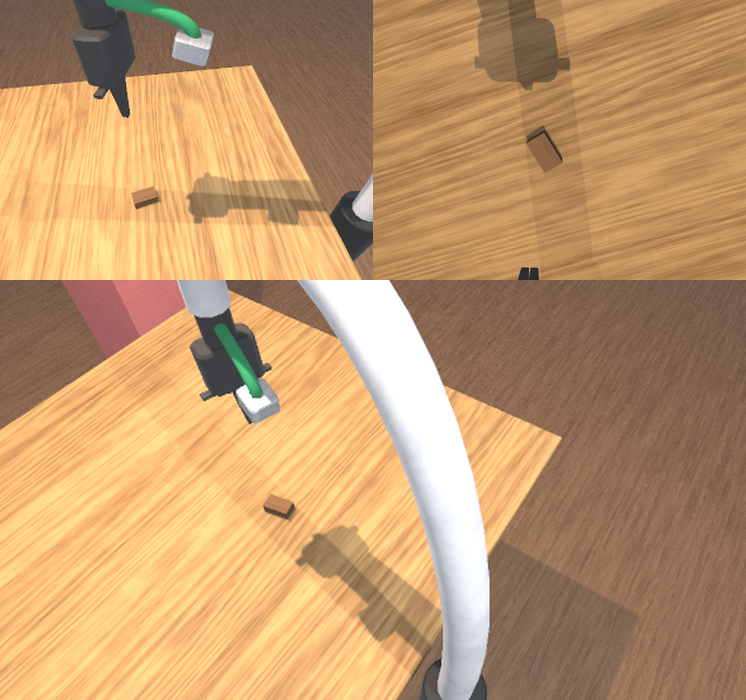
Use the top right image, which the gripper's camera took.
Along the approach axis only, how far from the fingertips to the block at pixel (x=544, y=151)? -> About 21.5 centimetres.
